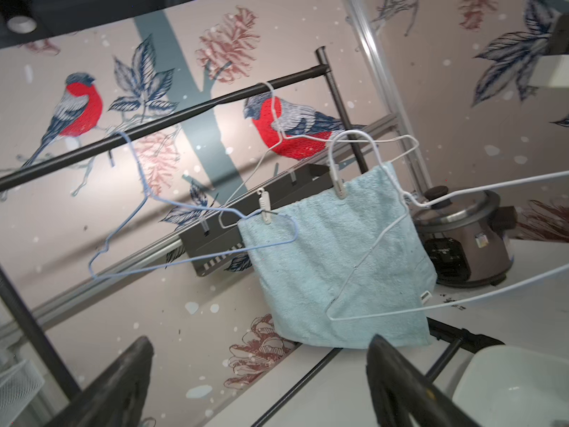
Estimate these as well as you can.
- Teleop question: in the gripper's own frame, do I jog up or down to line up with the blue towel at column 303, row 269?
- down
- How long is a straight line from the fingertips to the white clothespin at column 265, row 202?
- ~369 millimetres
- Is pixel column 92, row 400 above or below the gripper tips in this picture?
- below
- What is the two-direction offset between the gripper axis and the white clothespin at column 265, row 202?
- 14 millimetres right and 108 millimetres down
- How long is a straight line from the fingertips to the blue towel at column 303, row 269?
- ~405 millimetres
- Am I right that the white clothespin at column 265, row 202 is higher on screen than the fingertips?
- yes
